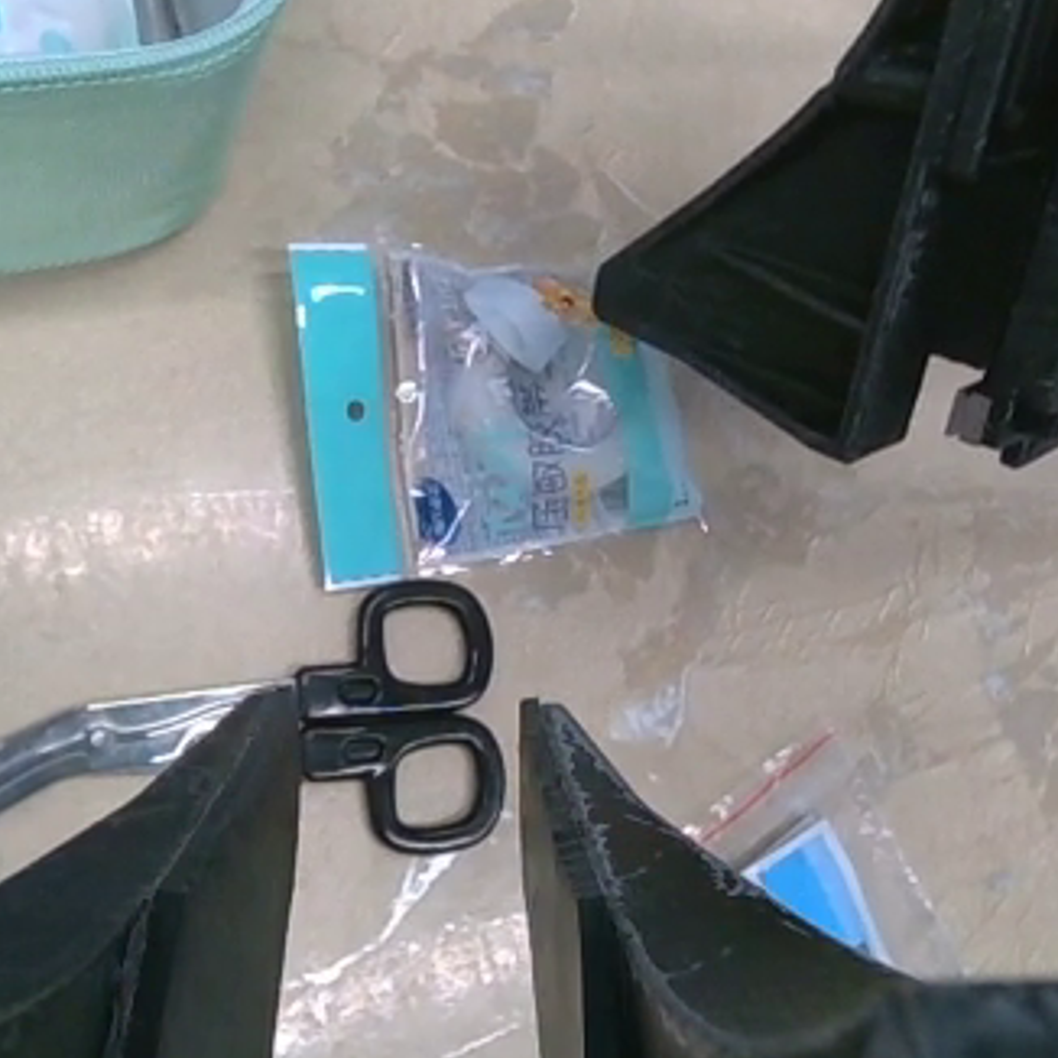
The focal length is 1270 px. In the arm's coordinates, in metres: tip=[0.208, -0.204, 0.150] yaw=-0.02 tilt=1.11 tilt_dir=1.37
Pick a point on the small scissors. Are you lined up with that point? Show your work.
Small scissors: at (371, 718)
Where the gripper would land, going straight down: (209, 769)
Error right in the picture ~ 0.036 m
Error up in the picture ~ 0.012 m
Picture right, in the arm's axes = (cos(yaw), sin(yaw)) = (cos(-0.02), sin(-0.02)) = (1.000, -0.020)
Picture up, in the arm's axes = (-sin(yaw), cos(yaw)) = (0.020, 1.000)
Move = error right * picture right + error up * picture up = 0.036 * (1.000, -0.020) + 0.012 * (0.020, 1.000) = (0.036, 0.011) m
Goal = tip + move = (0.208, -0.204) + (0.036, 0.011) = (0.244, -0.193) m
Length of the move = sqrt(0.036**2 + 0.011**2) = 0.038 m
Lined up (within 0.02 m)? 0.038 >= 0.02, so no
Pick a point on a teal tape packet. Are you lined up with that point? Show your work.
Teal tape packet: at (488, 426)
Where the gripper would land, going straight down: (209, 769)
Error right in the picture ~ 0.064 m
Error up in the picture ~ 0.084 m
Picture right, in the arm's axes = (cos(yaw), sin(yaw)) = (cos(-0.02), sin(-0.02)) = (1.000, -0.020)
Picture up, in the arm's axes = (-sin(yaw), cos(yaw)) = (0.020, 1.000)
Move = error right * picture right + error up * picture up = 0.064 * (1.000, -0.020) + 0.084 * (0.020, 1.000) = (0.066, 0.083) m
Goal = tip + move = (0.208, -0.204) + (0.066, 0.083) = (0.274, -0.121) m
Length of the move = sqrt(0.066**2 + 0.083**2) = 0.106 m
Lined up (within 0.02 m)? 0.106 >= 0.02, so no
